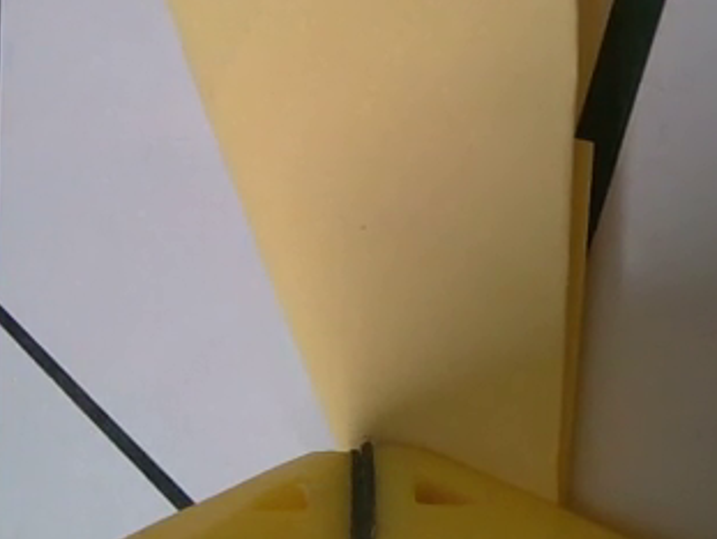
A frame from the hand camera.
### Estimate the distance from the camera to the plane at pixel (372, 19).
7.9cm.

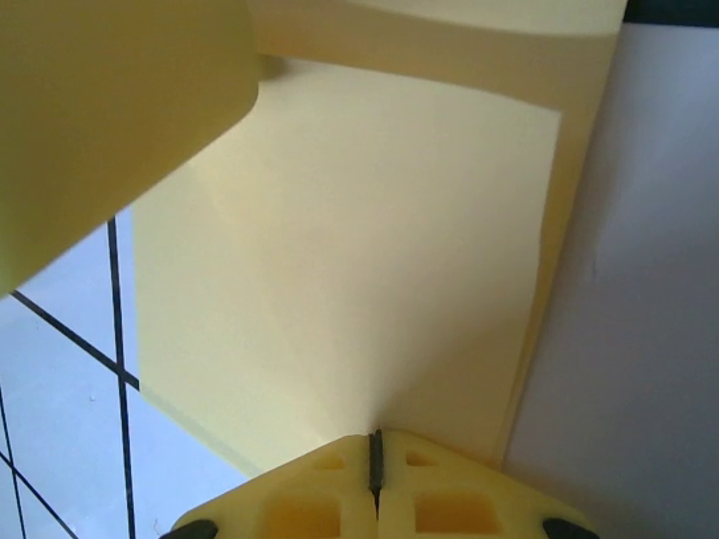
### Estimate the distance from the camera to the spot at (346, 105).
8.2cm.

